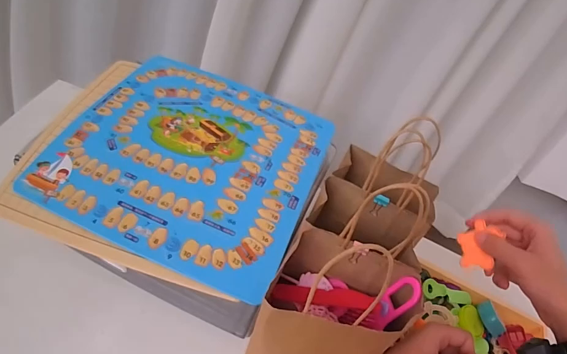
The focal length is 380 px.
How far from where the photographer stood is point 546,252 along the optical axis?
293 millimetres

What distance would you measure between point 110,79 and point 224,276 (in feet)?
1.06

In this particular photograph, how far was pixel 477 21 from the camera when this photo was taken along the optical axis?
0.68m

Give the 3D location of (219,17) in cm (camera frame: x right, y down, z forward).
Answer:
(-13.8, -31.8, 70.0)

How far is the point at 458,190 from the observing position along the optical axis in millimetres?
1062

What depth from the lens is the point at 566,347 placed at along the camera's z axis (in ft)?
0.82

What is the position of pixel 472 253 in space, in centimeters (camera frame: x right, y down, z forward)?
(19.9, 7.7, 35.8)

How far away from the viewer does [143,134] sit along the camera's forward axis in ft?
1.31

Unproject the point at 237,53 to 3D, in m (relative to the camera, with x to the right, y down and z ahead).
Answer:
(-0.105, -0.262, 0.766)

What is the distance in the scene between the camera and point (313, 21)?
2.367 ft

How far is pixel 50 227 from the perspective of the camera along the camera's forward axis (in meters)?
0.30

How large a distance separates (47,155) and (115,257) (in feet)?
0.51

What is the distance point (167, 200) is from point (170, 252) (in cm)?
5.8

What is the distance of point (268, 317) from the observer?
0.28 m

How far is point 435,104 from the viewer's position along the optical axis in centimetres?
81.7
